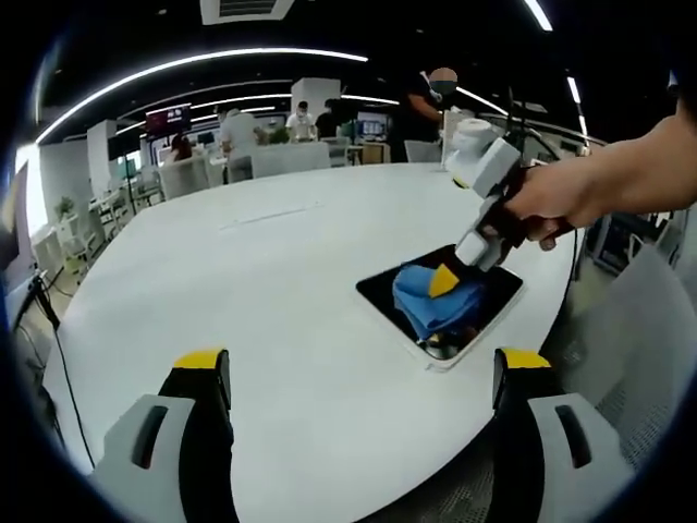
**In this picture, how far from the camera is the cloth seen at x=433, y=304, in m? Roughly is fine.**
around 0.24 m

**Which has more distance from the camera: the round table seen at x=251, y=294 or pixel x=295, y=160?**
pixel x=295, y=160

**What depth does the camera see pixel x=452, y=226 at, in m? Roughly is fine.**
around 0.53 m

